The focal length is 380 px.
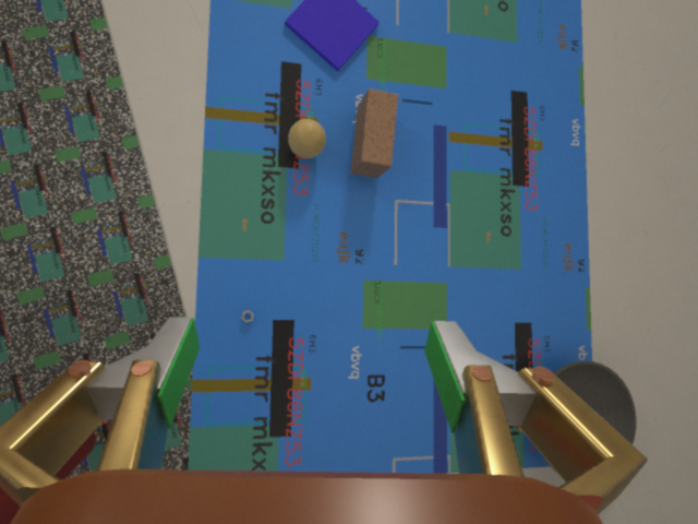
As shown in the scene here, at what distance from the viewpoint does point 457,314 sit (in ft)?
1.252

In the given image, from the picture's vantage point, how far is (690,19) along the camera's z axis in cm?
48.8

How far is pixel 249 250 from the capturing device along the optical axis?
0.333 metres

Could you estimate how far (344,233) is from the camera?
0.357m

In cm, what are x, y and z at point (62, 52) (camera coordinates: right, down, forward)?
(-69.1, -50.4, 85.5)

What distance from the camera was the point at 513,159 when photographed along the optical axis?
411mm

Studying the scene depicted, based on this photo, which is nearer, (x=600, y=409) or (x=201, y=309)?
(x=201, y=309)

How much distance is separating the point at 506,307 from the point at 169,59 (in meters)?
0.395

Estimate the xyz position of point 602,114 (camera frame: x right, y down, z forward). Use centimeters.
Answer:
(27.5, -16.2, 44.5)

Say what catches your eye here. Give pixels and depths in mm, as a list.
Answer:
- tile [332, 27]: 362 mm
- box [374, 133]: 333 mm
- ball [307, 139]: 321 mm

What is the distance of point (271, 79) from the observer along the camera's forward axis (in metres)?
0.349

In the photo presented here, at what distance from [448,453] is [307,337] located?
17.5cm

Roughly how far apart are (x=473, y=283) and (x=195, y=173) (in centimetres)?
28.4

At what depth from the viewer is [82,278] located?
834 millimetres

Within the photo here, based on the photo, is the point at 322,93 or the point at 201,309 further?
the point at 322,93

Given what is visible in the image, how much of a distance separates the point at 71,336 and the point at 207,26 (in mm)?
802

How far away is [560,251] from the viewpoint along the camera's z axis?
417 mm
